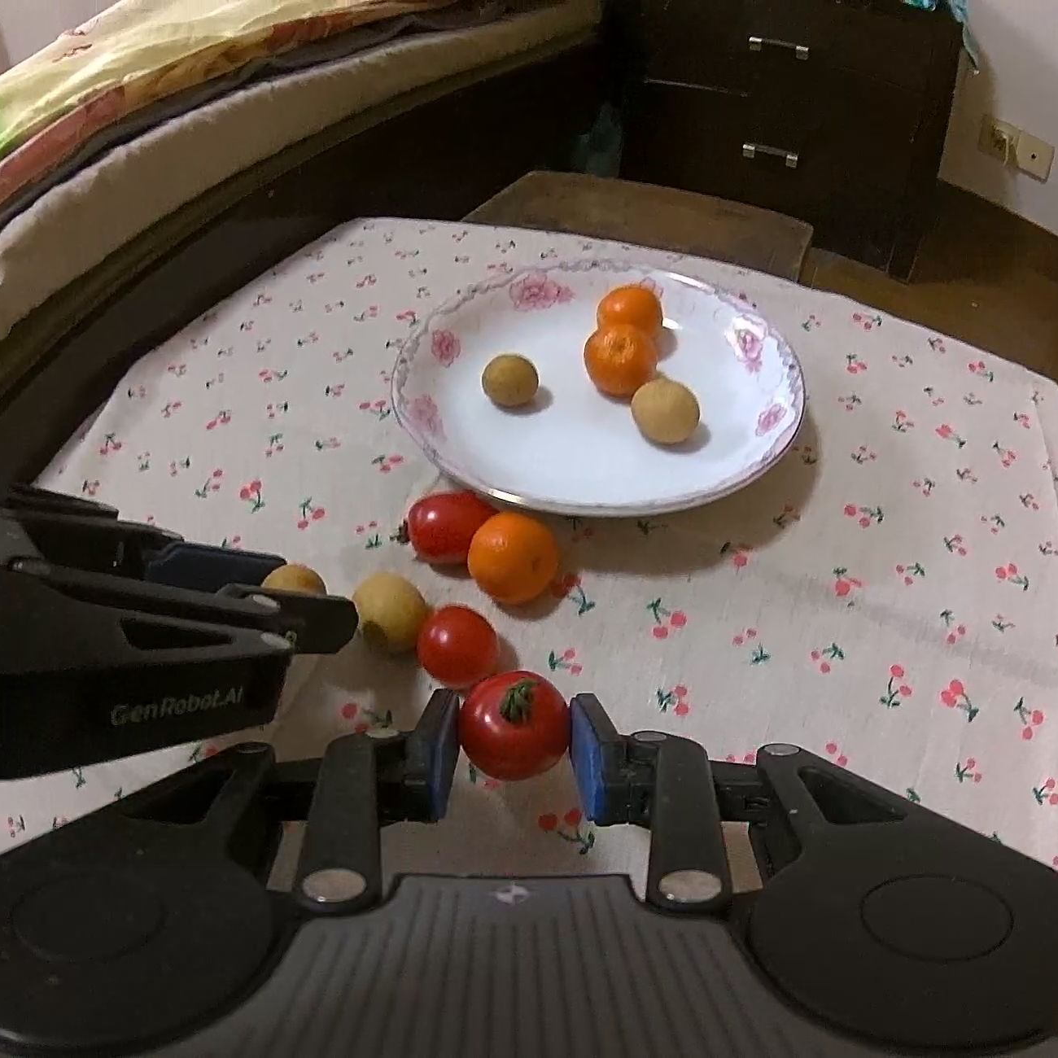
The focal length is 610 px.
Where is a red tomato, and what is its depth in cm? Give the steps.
Pixel: (514, 725)
Opposite edges: (513, 671), (513, 780)
Span in the image = 780 - 671 = 109 px
Actual span ~ 2.5 cm
Distance = focal length * actual span / span in the image = 610 * 2.5 / 109 = 14.0 cm
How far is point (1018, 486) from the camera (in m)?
0.230
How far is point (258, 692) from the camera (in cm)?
11.7
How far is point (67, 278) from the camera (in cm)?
27.9
